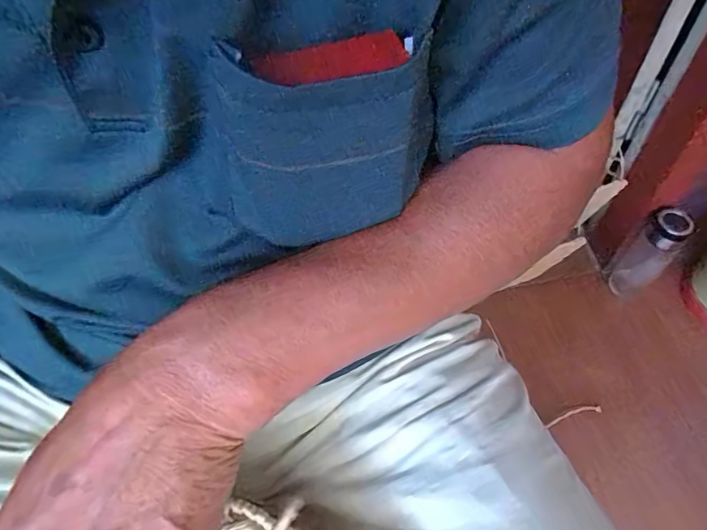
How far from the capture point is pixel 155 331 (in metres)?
0.215

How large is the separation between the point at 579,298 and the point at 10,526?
88.2 cm

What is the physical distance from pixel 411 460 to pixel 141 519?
0.168 m

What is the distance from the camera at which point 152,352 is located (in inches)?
8.22

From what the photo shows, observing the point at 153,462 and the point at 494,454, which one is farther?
the point at 494,454

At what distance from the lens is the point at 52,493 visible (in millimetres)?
195

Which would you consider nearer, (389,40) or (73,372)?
(389,40)

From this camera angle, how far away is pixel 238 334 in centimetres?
20.7

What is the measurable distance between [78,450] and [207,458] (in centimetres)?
4.9

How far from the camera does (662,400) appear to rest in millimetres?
762

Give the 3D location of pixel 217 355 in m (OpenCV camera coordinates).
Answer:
(-0.056, 0.038, 0.205)

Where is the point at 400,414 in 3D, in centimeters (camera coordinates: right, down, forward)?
(3.3, 10.4, 32.6)

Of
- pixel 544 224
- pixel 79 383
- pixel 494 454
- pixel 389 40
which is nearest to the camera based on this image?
pixel 389 40

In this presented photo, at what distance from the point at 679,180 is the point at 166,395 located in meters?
0.843

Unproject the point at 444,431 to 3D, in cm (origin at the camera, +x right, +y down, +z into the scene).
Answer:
(6.0, 10.9, 30.5)

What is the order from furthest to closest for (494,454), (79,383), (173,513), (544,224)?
(79,383) → (494,454) → (544,224) → (173,513)

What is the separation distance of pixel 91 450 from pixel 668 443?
2.768 ft

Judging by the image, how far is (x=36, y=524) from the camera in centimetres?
19.3

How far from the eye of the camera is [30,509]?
0.645ft

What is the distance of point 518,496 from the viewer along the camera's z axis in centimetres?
26.8

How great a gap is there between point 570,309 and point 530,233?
717 mm

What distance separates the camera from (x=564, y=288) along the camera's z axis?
0.888 metres

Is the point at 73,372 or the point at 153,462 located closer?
the point at 153,462
